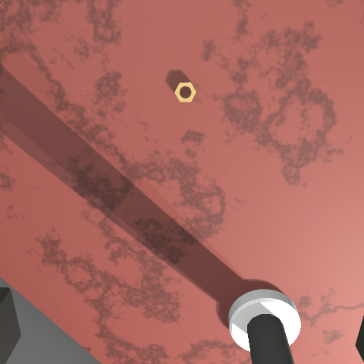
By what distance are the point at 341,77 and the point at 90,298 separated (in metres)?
0.400

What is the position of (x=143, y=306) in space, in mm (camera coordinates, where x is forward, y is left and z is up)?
(474, 51, -164)

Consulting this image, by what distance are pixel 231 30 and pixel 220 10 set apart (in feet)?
0.067

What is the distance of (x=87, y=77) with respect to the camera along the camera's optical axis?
0.372 metres

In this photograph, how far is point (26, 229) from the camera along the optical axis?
442 millimetres

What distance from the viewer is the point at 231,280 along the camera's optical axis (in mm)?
453

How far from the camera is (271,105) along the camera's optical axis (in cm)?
37.2

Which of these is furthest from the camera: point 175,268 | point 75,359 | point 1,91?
point 75,359

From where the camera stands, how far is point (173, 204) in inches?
16.50

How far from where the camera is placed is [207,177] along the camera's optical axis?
40.5 cm

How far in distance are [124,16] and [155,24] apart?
1.19 inches

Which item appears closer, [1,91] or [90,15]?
[90,15]

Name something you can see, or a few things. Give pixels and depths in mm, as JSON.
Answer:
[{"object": "nut", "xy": [181, 97], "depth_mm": 364}]

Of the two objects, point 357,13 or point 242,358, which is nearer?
point 357,13

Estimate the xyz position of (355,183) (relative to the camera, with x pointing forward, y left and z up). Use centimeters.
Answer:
(39.7, -19.4, -0.1)

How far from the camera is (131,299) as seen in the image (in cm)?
47.1

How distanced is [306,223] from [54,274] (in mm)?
323

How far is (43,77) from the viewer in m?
0.375
